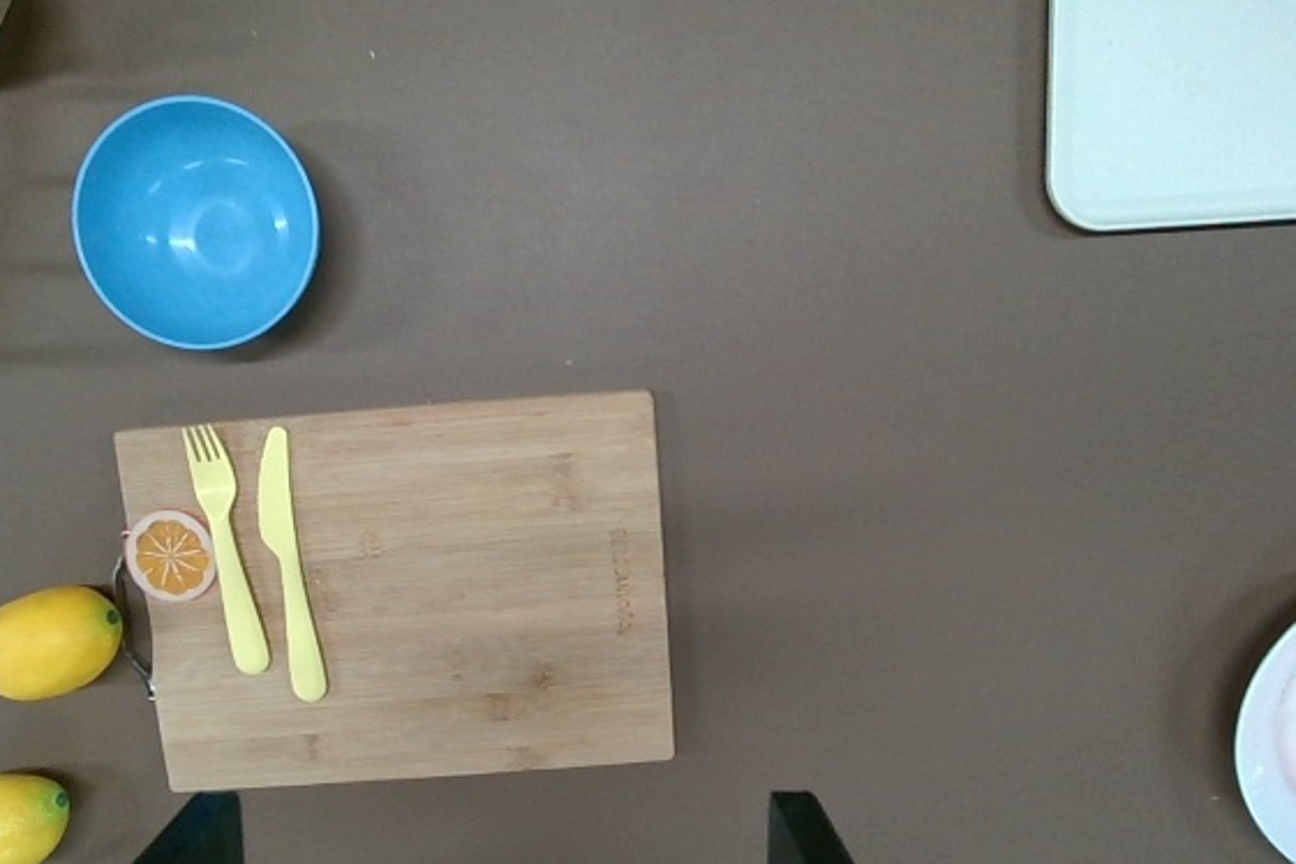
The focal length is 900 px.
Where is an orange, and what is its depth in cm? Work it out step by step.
Position in the image: (169, 546)
Edge pixels: (169, 511), (169, 599)
Apparent size = 599 − 511 = 88 px
Real size ≈ 5.5 cm
Distance = focal length × real size / apparent size = 900 × 5.5 / 88 = 56.2 cm
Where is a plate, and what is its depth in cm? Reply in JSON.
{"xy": [1262, 724], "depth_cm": 56.2}
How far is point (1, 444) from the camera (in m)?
0.556
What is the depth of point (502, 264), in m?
0.539
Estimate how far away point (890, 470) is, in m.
0.556
